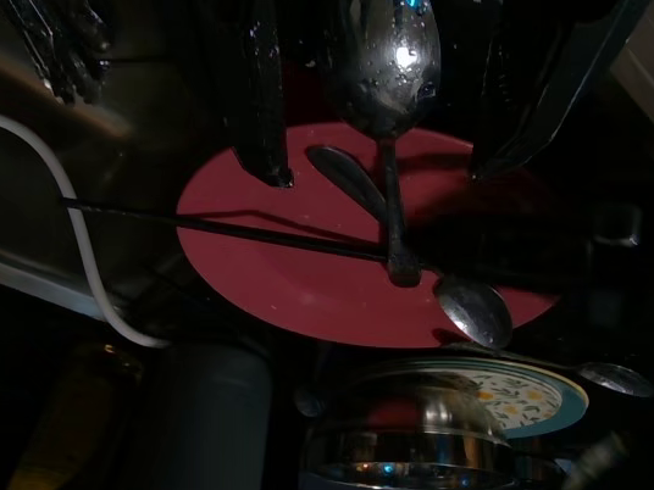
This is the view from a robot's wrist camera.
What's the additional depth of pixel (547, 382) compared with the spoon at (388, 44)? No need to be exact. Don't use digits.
Twenty-five centimetres.
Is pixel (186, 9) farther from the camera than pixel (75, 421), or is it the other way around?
Pixel (75, 421).
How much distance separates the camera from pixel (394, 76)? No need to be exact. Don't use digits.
Fourteen centimetres.
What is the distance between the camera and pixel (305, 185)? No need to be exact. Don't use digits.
Twenty-four centimetres.
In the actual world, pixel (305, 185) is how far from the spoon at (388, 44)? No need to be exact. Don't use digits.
Eleven centimetres.
